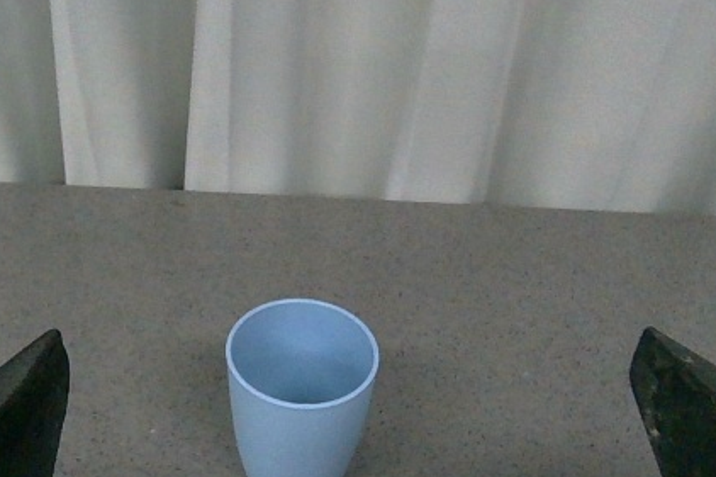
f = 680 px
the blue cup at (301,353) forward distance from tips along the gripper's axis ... 22.1 centimetres
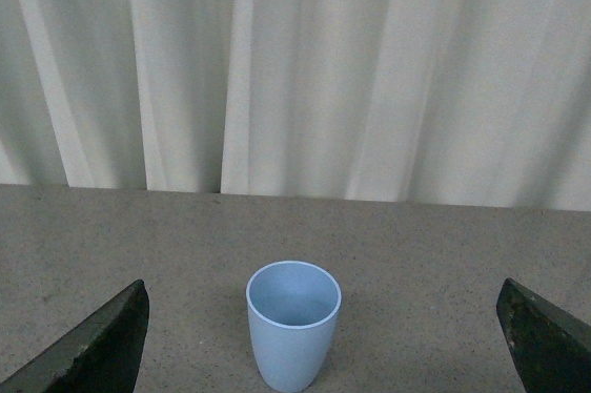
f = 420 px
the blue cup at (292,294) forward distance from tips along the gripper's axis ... 22.1 centimetres
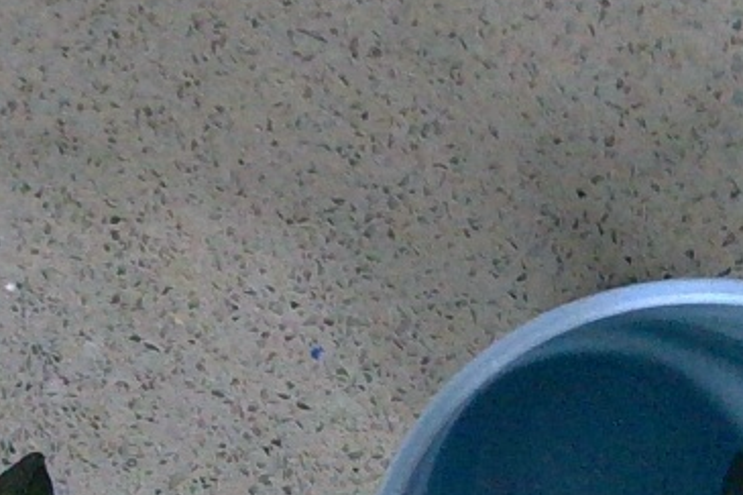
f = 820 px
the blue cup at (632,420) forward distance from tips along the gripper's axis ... 7.0 centimetres
